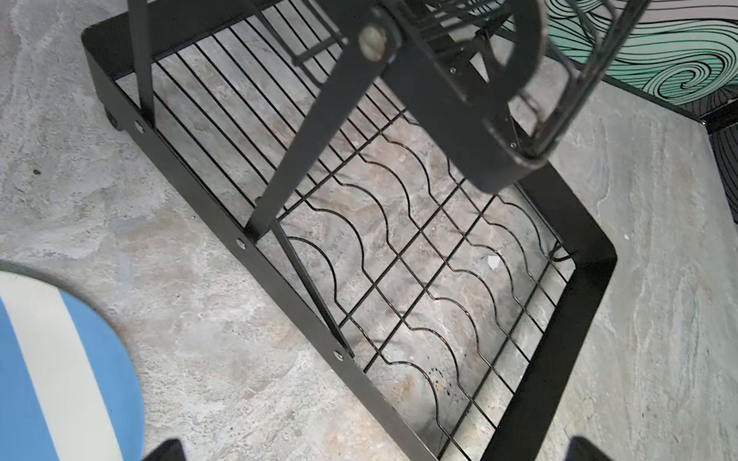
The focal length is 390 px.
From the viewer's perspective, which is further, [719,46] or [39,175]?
[719,46]

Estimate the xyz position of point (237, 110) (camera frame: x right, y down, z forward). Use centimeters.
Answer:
(-11.2, -9.6, 33.3)

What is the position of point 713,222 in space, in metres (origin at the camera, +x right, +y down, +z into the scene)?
(0.570, -0.014, 0.631)

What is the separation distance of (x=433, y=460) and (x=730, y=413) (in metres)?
0.512

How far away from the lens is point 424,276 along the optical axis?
358 millimetres

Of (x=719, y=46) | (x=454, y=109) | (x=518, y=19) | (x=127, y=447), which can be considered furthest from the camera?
(x=719, y=46)

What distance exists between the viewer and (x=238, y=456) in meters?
0.273

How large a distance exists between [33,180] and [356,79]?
0.889 ft

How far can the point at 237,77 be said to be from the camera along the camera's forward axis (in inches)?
13.41

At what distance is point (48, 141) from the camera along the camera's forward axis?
0.906 feet

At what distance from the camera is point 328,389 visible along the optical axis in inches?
12.17

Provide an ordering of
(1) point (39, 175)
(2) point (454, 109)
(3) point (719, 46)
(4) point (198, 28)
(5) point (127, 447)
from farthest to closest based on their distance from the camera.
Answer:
(3) point (719, 46) > (4) point (198, 28) > (1) point (39, 175) > (5) point (127, 447) > (2) point (454, 109)

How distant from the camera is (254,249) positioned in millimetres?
249

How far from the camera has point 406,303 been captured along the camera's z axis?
344 mm

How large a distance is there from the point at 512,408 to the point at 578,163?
0.337 m

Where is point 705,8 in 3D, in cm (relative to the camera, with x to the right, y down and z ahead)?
(48.7, -30.0, 55.0)

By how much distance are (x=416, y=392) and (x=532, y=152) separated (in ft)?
0.890

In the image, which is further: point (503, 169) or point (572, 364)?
point (572, 364)

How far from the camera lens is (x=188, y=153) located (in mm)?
309

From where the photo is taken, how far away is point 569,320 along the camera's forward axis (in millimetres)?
372

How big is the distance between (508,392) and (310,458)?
0.188 m

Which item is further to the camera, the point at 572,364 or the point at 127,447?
the point at 572,364

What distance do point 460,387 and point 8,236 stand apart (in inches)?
13.46
